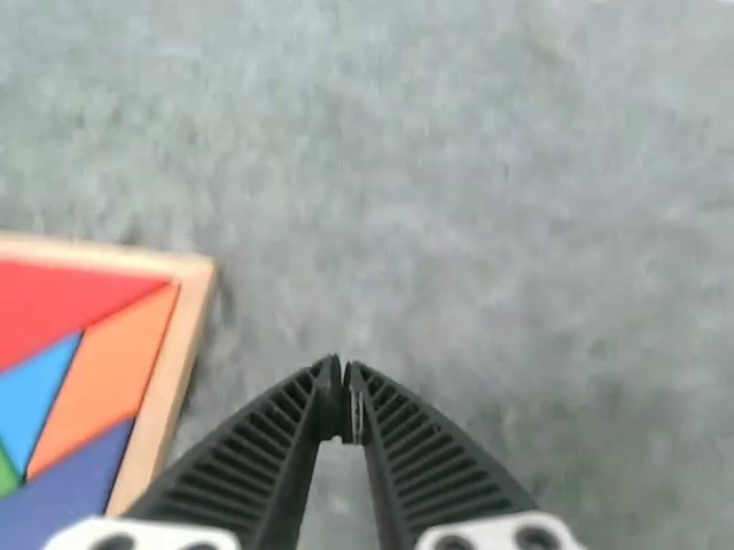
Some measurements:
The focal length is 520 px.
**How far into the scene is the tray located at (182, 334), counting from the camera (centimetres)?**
18.4 centimetres

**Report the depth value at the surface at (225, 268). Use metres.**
0.211 metres

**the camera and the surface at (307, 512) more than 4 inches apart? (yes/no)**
Yes

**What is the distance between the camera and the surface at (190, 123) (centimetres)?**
25.5 centimetres

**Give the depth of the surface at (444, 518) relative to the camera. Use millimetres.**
81 millimetres

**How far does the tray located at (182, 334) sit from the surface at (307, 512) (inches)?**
2.9 inches

